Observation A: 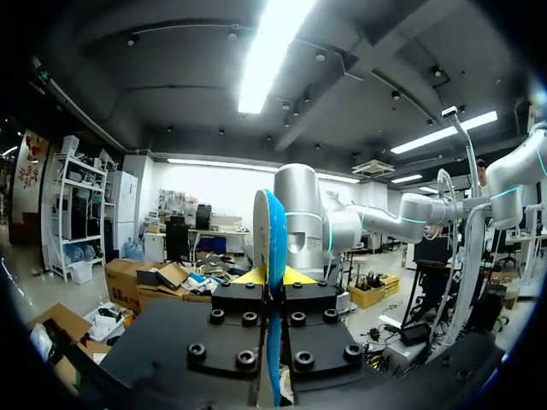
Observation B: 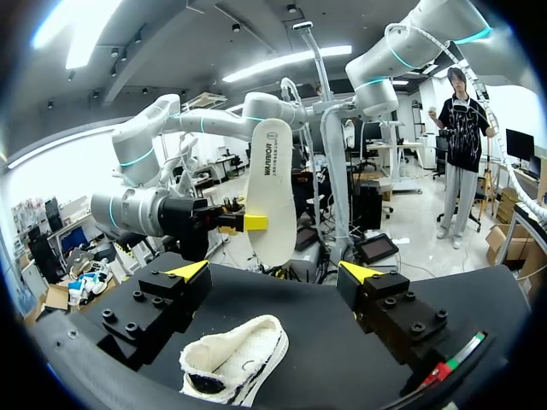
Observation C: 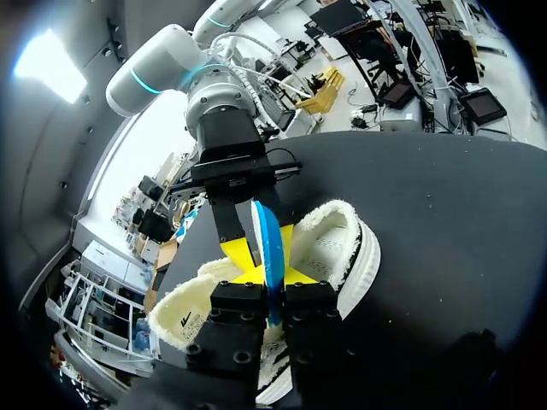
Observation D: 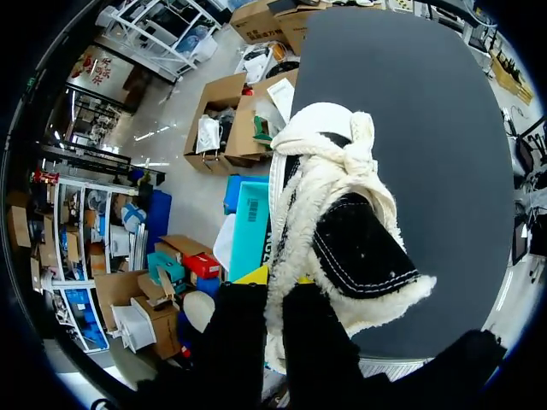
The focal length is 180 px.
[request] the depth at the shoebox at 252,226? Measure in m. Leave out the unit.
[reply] 0.32
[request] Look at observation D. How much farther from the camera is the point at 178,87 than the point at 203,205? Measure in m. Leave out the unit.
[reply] 0.64
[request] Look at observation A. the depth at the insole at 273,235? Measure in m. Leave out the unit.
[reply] 0.10
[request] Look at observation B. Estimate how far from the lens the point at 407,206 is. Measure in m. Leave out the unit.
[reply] 2.08
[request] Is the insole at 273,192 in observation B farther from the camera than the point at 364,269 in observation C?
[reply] yes
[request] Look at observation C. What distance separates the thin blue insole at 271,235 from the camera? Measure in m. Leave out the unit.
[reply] 0.09
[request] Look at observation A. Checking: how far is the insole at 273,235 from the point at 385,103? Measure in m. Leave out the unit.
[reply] 3.94
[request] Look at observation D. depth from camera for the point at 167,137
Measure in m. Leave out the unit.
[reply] 2.05
